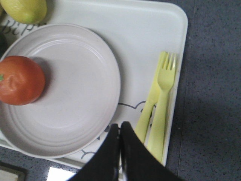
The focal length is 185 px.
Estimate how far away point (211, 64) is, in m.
0.273
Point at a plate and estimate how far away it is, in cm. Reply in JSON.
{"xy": [71, 94], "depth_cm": 28.9}
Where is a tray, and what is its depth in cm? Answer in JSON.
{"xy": [135, 34], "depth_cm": 29.8}
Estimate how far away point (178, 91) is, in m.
0.271
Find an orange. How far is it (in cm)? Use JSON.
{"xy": [20, 80], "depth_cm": 24.5}
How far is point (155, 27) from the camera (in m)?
0.295
